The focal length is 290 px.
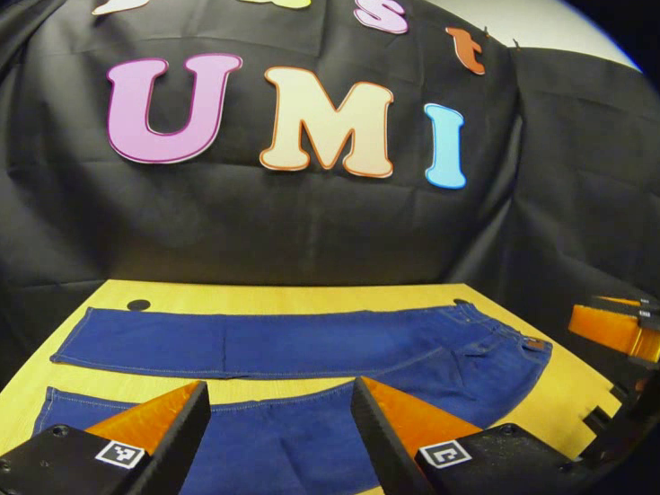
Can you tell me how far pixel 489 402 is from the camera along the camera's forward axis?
12.04 inches

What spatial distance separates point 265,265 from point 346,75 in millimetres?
539

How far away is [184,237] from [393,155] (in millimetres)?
524

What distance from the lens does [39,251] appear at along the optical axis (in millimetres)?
425

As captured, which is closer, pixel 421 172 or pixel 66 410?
pixel 66 410

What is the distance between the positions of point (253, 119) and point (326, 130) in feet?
0.504

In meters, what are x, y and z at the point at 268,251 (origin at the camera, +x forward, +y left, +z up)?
(0.639, 0.138, -0.011)

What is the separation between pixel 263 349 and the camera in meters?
0.413

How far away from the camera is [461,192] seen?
72.5 centimetres

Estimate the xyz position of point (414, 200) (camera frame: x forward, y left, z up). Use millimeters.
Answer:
(693, -214, 133)

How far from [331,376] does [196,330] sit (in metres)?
0.247

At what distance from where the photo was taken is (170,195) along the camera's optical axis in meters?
0.526

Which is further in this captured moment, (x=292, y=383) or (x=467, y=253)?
(x=467, y=253)

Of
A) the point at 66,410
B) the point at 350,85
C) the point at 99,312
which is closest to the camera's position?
the point at 66,410

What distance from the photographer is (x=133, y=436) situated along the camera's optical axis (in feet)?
0.206

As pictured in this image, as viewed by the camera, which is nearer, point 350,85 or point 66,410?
point 66,410

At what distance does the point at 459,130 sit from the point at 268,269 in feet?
2.151

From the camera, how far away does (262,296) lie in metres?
0.623

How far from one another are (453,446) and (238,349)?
39.9cm

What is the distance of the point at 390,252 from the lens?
0.728 metres

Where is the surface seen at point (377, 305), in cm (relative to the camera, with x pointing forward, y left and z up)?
(63.9, -11.2, -14.9)

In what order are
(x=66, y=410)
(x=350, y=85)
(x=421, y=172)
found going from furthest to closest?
1. (x=421, y=172)
2. (x=350, y=85)
3. (x=66, y=410)

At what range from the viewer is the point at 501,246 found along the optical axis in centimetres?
77.1
